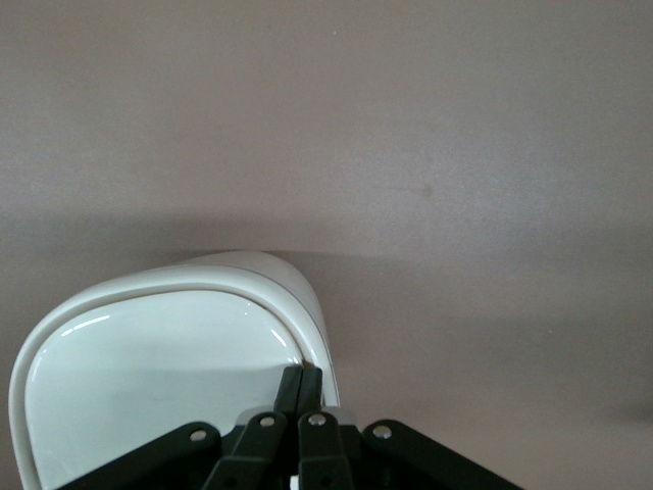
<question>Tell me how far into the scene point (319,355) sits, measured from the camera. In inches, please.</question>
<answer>6.2</answer>
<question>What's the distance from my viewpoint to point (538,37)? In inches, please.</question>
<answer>10.8</answer>
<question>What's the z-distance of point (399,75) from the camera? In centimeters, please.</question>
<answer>27.5</answer>
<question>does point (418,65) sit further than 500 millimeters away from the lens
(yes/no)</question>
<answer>No</answer>
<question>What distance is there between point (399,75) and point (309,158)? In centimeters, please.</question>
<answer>8.6</answer>
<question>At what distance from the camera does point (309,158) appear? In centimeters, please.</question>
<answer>27.9</answer>
